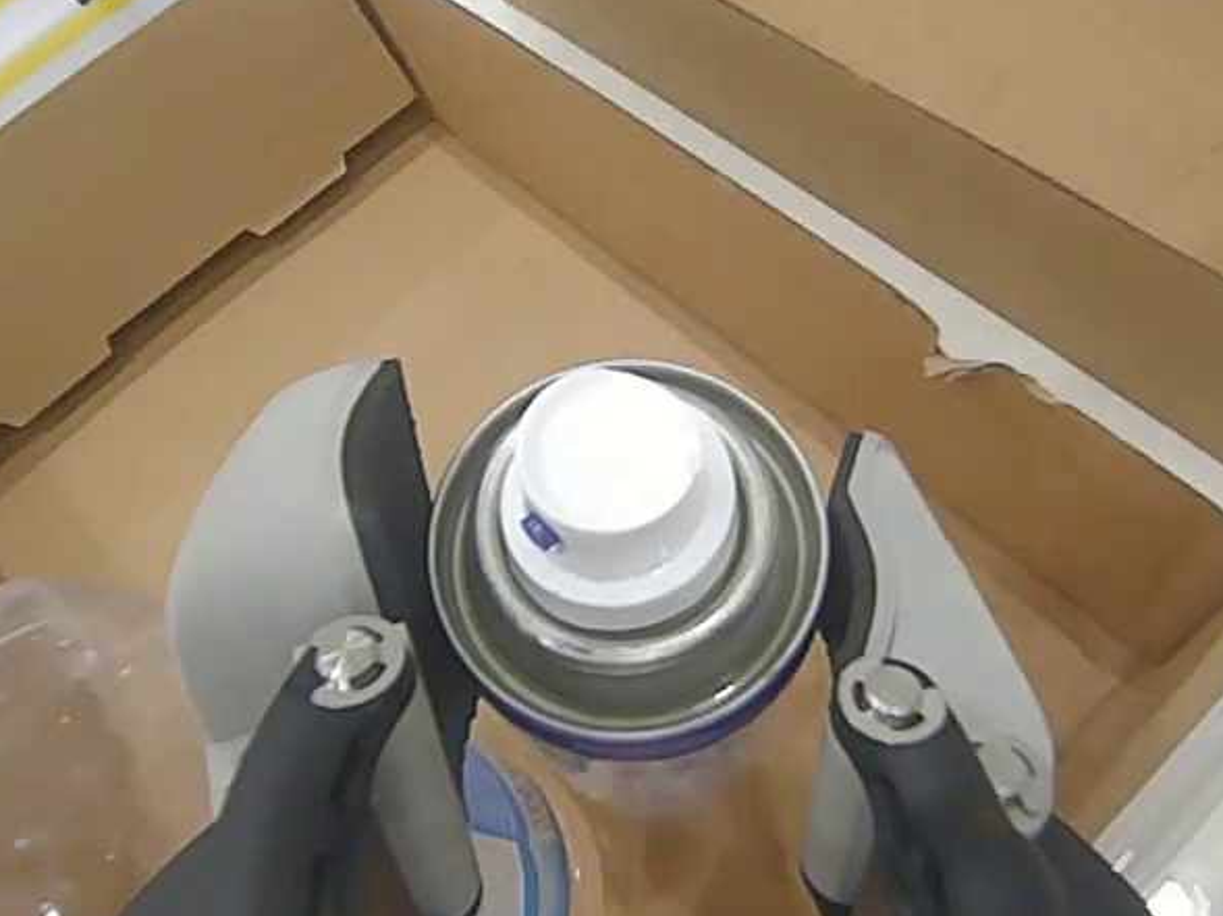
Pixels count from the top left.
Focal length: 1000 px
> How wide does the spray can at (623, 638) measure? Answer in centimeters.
4.4 cm
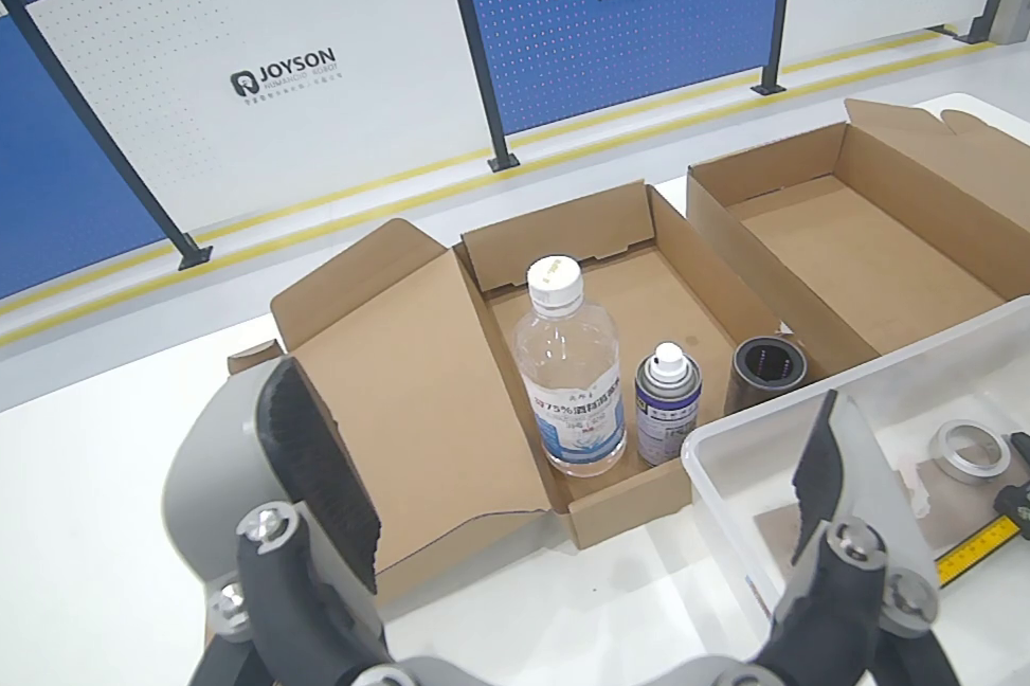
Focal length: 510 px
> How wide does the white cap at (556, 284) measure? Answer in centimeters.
3.0 cm
